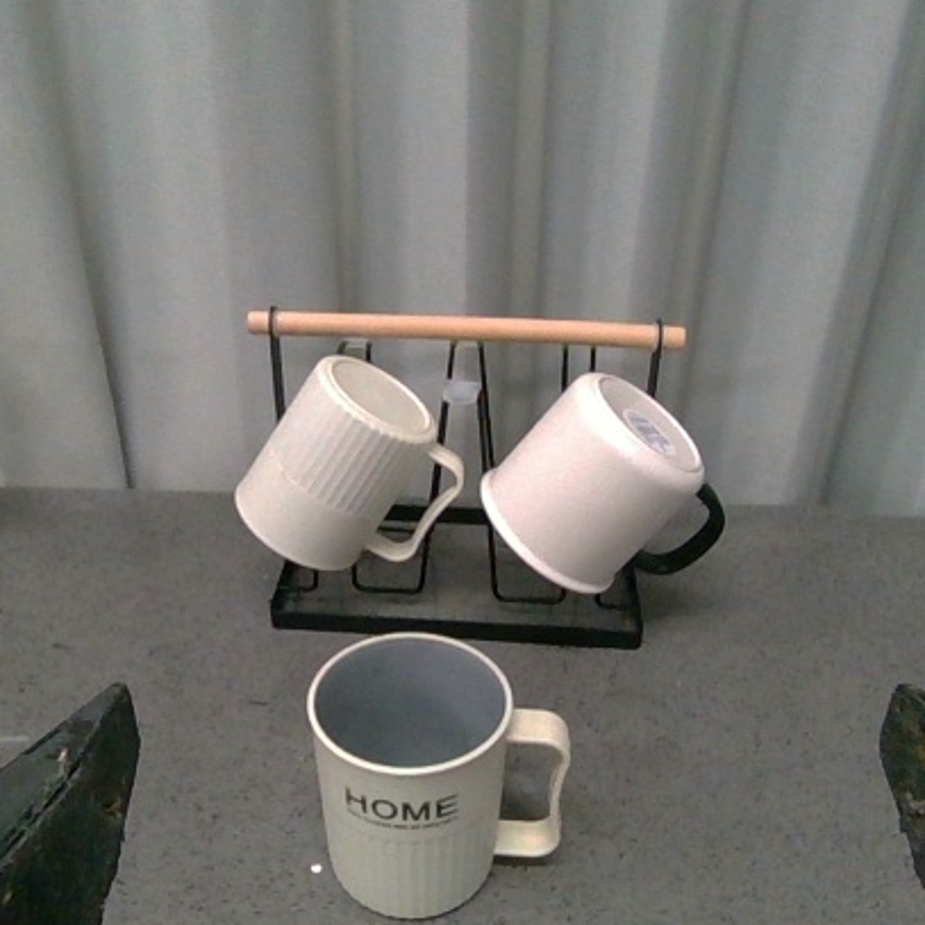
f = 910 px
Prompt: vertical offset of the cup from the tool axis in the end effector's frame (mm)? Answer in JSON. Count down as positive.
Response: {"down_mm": 188}

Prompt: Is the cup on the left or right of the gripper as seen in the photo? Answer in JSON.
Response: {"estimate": "left"}

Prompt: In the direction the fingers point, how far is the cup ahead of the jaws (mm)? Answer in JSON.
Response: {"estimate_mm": 165}

